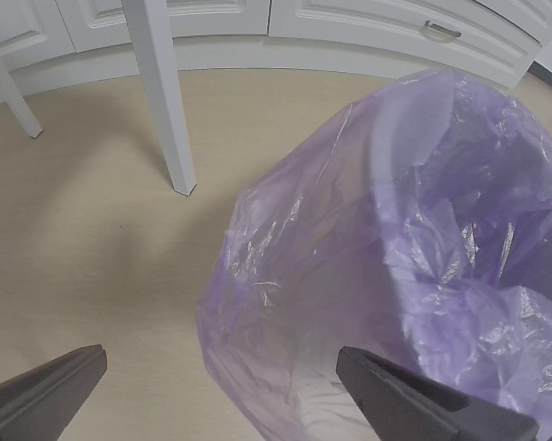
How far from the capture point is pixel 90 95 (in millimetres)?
432

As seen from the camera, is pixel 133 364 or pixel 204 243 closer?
pixel 133 364

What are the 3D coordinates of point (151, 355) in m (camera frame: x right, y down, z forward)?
(-0.138, 0.159, 0.252)

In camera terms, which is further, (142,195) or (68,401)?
(142,195)

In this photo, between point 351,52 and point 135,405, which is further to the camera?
point 351,52

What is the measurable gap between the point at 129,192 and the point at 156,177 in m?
0.05

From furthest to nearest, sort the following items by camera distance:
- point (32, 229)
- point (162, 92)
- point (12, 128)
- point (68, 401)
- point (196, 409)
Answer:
point (12, 128)
point (32, 229)
point (196, 409)
point (162, 92)
point (68, 401)

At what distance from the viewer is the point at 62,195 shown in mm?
320

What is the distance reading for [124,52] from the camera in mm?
418

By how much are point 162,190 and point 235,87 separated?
11.19 inches

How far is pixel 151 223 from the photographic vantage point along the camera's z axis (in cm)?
32.8

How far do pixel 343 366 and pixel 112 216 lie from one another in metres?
0.35

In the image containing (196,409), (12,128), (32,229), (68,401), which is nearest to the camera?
(68,401)

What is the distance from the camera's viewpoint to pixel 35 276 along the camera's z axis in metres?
0.26

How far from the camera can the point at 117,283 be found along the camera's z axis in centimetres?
28.1

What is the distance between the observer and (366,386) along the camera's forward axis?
7.8cm

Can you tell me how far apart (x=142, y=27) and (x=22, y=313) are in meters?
0.38

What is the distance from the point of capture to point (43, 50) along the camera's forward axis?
0.33m

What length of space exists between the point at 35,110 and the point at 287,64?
59.7 centimetres

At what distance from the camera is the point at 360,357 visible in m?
0.09

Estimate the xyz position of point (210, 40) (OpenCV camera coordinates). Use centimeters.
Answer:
(-11.8, -37.3, 45.1)

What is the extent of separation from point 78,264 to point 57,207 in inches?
4.49

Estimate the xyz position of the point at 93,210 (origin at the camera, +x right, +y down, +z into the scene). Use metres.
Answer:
(-0.268, -0.016, 0.319)
